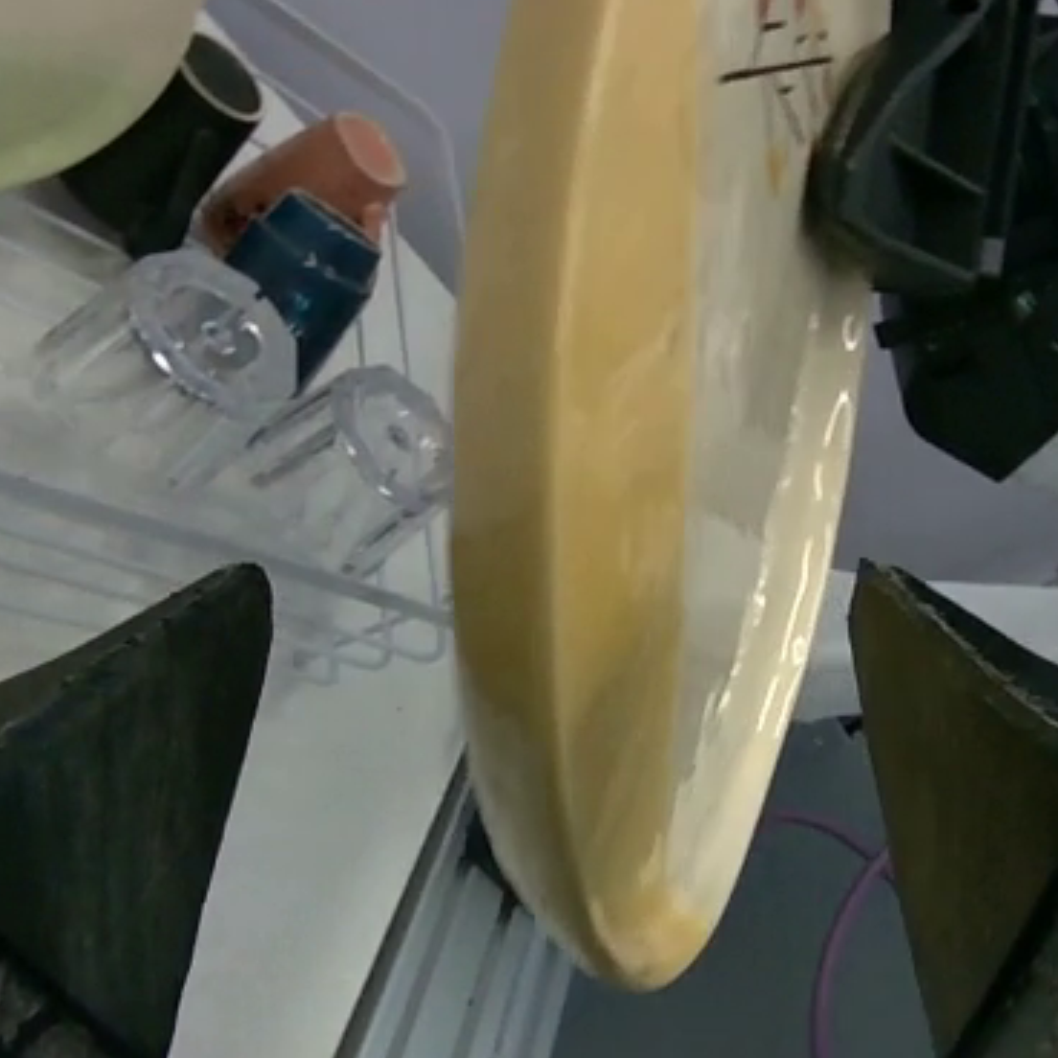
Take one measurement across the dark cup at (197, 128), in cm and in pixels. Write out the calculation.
True span ≈ 9.4 cm
Endpoints: (107, 225), (251, 72)
Apparent span = √((251 - 107)² + (225 - 72)²) = 210 px
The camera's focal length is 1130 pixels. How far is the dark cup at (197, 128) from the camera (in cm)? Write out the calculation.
Distance = focal length × true span / apparent span = 1130 × 9.4 / 210 = 50.6 cm
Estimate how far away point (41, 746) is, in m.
0.091
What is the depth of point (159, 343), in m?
0.368
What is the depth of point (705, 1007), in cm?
58.6
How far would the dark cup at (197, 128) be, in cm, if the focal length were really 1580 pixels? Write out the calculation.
Distance = focal length × true span / apparent span = 1580 × 9.4 / 210 = 70.7 cm
